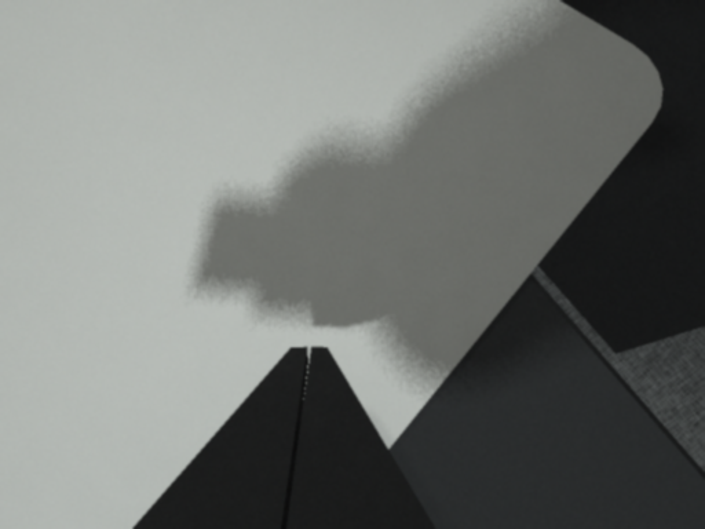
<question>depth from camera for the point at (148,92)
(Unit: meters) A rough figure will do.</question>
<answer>Close to 0.16 meters.</answer>
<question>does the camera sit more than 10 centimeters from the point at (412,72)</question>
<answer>Yes</answer>
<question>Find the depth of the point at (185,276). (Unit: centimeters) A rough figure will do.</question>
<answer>That's 15 centimeters.</answer>
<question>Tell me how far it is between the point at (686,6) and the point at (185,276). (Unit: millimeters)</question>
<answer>About 451 millimeters.</answer>
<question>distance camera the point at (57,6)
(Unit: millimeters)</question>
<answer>174 millimeters, roughly.</answer>
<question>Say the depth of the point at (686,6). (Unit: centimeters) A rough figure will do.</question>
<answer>42 centimeters or so.</answer>
